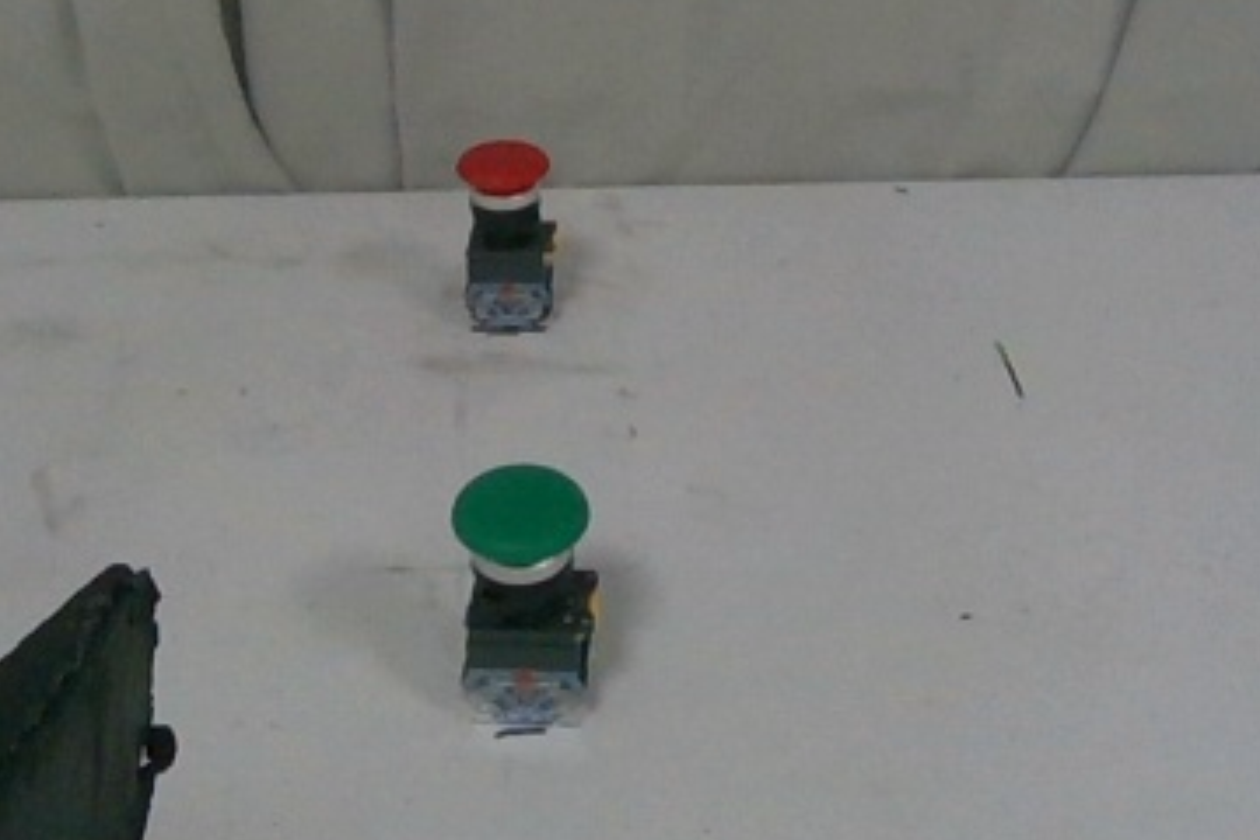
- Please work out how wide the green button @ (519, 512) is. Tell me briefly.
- Looks like 3.7 cm.
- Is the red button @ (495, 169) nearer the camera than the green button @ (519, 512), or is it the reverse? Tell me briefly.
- Looks like the green button.
